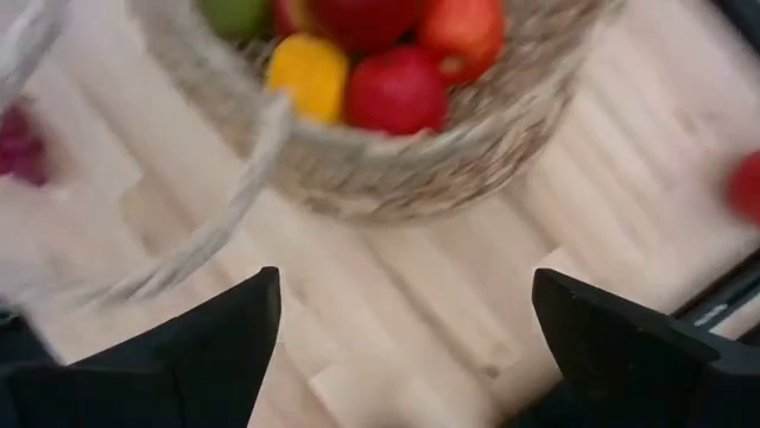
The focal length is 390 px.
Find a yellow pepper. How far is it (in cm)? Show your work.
Location: (306, 73)
Endpoints: (270, 64), (344, 87)
Apparent size = sqrt((344 - 270)**2 + (87 - 64)**2) = 77 px
True size ~ 6.1 cm
Depth = focal length * true size / apparent size = 390 * 6.1 / 77 = 30.9 cm
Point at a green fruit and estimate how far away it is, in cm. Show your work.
Location: (239, 18)
Endpoints: (208, 20), (271, 20)
Apparent size = 271 - 208 = 63 px
True size ~ 5.1 cm
Depth = focal length * true size / apparent size = 390 * 5.1 / 63 = 31.6 cm
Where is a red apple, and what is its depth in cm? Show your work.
Location: (397, 99)
Endpoints: (347, 90), (445, 90)
Apparent size = 445 - 347 = 98 px
True size ~ 7.5 cm
Depth = focal length * true size / apparent size = 390 * 7.5 / 98 = 29.8 cm
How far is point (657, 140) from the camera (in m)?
0.36
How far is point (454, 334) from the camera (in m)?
0.37
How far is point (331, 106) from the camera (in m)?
0.29
